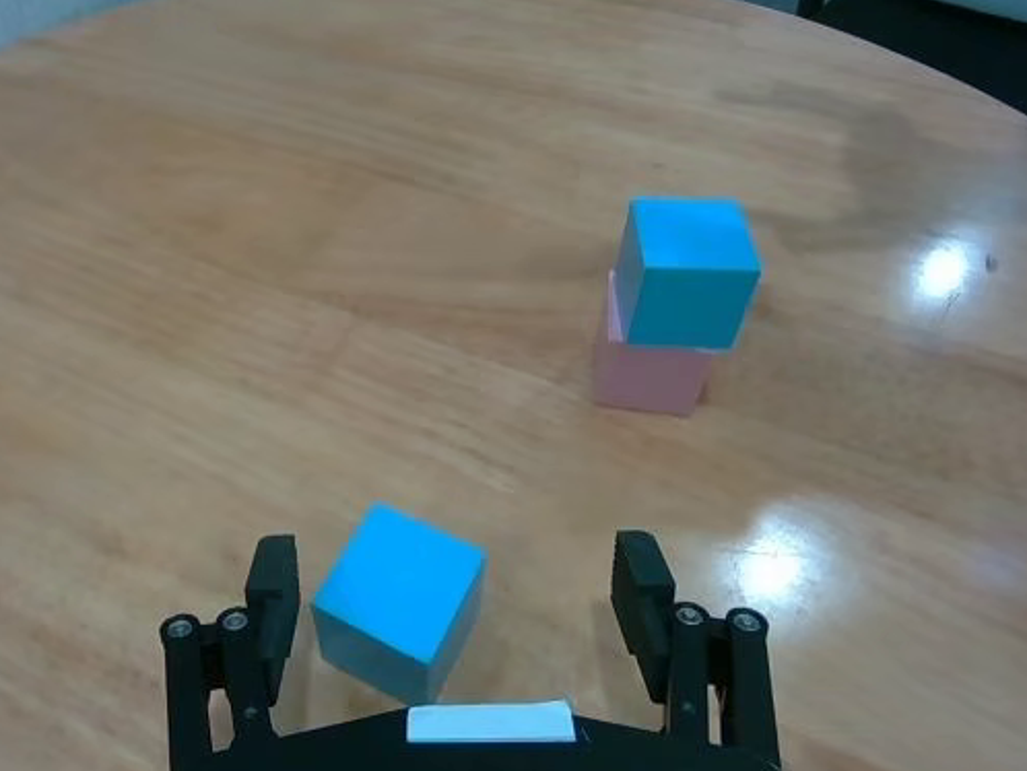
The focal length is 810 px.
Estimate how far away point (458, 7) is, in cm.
44.0
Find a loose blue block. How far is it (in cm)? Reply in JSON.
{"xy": [399, 602], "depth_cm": 17.7}
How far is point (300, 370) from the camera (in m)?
0.264
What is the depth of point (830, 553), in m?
0.216
